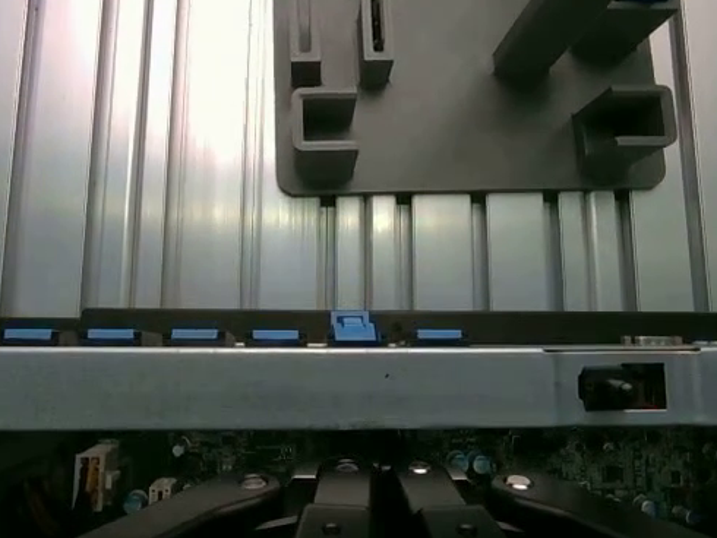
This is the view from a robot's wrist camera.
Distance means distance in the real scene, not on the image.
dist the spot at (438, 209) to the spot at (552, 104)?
8.7 centimeters
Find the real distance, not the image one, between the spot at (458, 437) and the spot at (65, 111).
26.2 centimeters
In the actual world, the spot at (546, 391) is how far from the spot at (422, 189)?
19.1 centimeters
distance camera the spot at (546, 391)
12.7 centimeters
